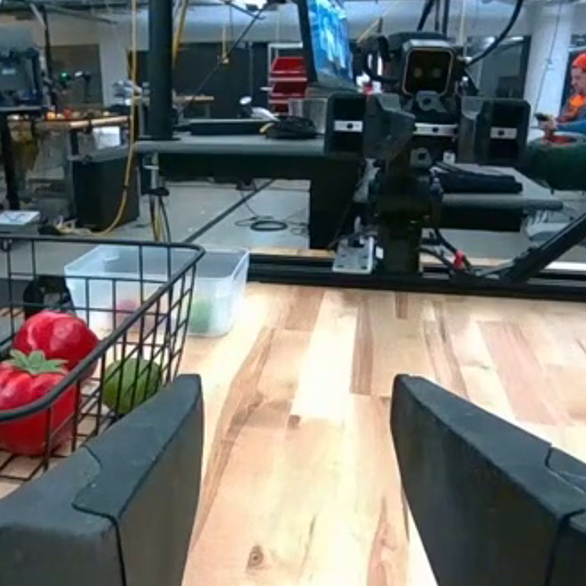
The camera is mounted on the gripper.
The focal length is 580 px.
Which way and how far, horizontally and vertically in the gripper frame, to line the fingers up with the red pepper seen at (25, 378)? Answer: 16.1 cm to the left; 12.9 cm down
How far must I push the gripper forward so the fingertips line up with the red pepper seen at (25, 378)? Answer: 25.1 cm
